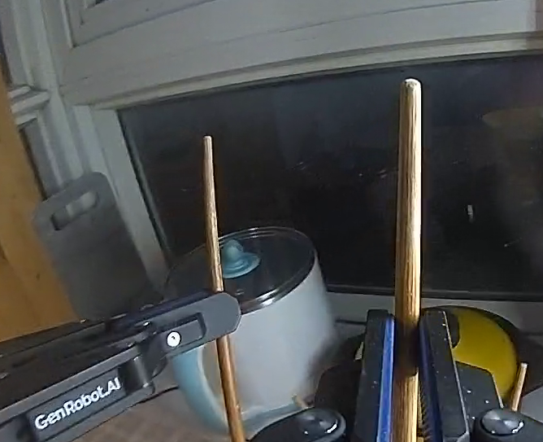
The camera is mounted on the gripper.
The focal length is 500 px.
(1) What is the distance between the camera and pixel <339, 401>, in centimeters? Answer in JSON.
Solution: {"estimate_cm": 9.3}
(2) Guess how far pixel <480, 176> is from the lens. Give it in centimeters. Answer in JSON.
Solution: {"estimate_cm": 50.0}
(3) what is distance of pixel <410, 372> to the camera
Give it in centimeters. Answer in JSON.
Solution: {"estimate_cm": 11.3}
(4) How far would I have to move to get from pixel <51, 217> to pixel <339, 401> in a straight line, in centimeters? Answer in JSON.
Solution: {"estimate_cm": 66.9}
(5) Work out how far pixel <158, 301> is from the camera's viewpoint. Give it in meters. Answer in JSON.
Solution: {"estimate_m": 0.806}
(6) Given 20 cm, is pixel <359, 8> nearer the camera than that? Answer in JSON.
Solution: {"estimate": false}
